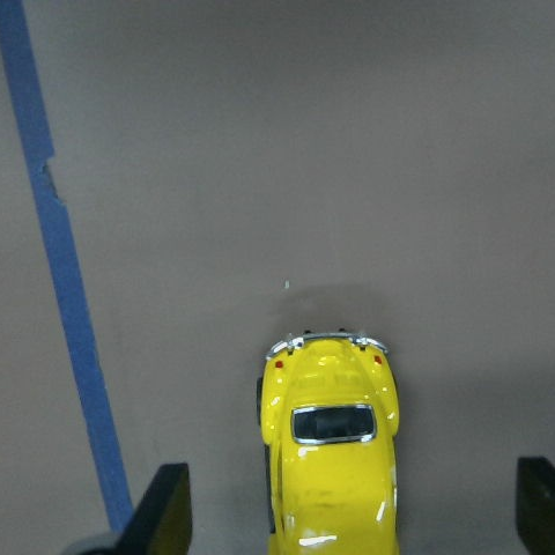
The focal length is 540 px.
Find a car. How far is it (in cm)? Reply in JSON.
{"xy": [326, 392], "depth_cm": 17.1}
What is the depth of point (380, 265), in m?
0.20
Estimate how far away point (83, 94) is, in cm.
18.0
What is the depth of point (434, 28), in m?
0.18
